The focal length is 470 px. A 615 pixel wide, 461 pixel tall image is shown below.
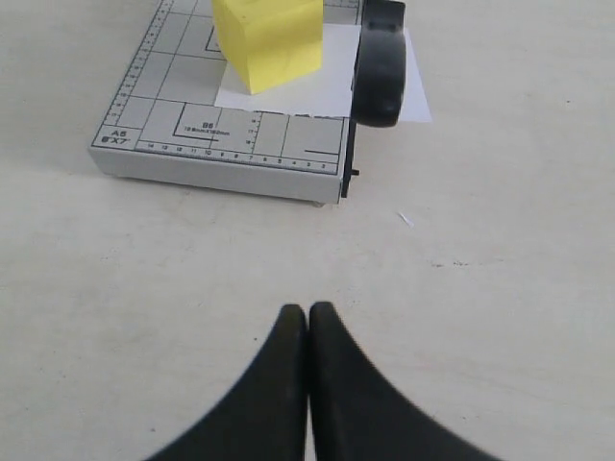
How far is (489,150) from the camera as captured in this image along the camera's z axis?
15.19 inches

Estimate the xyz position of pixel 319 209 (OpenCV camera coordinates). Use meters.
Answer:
(0.010, 0.000, 0.351)

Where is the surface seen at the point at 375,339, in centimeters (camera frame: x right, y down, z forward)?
(4.3, 8.2, 29.8)

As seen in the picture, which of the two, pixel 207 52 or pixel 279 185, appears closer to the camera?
pixel 279 185

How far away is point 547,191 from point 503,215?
4.4 cm

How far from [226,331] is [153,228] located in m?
0.096

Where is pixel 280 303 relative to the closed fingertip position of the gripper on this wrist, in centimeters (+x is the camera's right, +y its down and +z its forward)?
(-1.9, 2.8, 19.1)

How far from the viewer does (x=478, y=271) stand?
12.81 inches

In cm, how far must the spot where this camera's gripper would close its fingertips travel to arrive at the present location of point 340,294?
19.7

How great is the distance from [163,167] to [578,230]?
0.988 feet

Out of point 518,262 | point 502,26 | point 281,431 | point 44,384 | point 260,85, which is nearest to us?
point 281,431

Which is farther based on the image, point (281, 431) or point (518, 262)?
point (518, 262)

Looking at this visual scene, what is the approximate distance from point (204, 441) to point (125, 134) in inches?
12.17

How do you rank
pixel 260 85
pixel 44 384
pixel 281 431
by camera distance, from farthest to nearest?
pixel 260 85
pixel 44 384
pixel 281 431

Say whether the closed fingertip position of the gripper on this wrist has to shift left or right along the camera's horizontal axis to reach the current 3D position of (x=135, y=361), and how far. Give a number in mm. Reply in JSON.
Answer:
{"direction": "left", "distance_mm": 105}

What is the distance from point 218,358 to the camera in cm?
29.0

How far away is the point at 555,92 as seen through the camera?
1.391 feet

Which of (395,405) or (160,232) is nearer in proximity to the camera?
(395,405)

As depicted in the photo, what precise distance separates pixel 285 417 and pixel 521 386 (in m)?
0.262

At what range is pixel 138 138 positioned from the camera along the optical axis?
1.104 ft

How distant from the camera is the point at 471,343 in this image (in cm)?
29.8

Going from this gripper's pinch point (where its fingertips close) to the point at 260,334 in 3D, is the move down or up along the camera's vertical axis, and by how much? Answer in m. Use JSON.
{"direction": "down", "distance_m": 0.045}

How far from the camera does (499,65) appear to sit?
443 mm

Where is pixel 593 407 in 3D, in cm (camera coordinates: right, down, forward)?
(16.8, 11.6, 27.9)

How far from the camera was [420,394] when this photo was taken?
281mm

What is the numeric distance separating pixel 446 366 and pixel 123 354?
0.197m

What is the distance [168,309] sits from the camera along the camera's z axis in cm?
30.7
